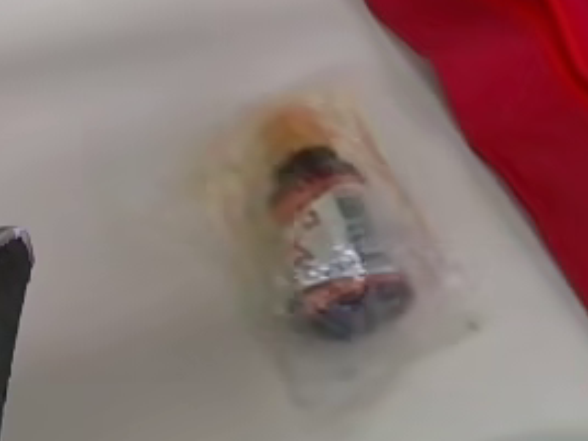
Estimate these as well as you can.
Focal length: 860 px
Query: From this vantage point, how far off is the bottle at (347,286)? Tell me briefly.
Result: 20.4 cm, roughly.
Query: What gripper opening do I need for the bottle at (347,286)? Tell me briefly.
Result: That'd be about 2.6 cm.
